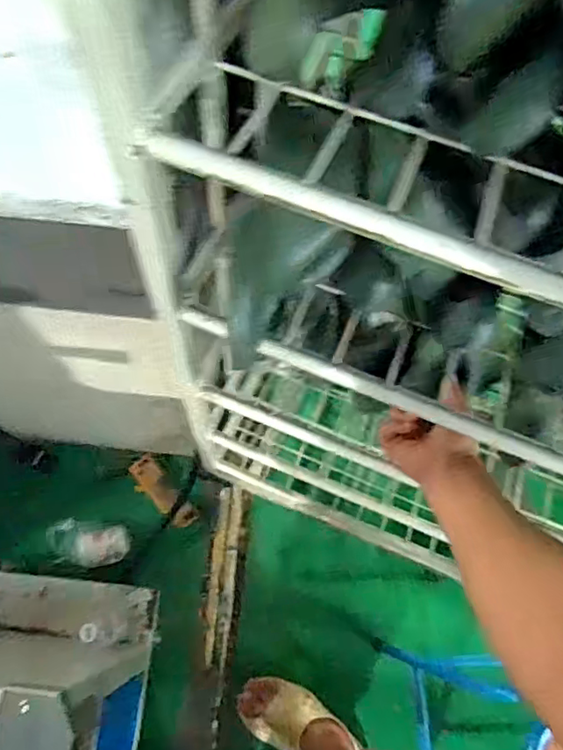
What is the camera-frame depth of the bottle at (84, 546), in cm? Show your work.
Edge pixels: (46, 537), (131, 549)
True size across the line of sight ≈ 19.9 cm
Apparent size = sqrt((131 - 46)^2 + (549 - 537)^2) = 86 px
Focal length ≈ 570 px
Depth = focal length * true size / apparent size = 570 * 19.9 / 86 = 131.9 cm
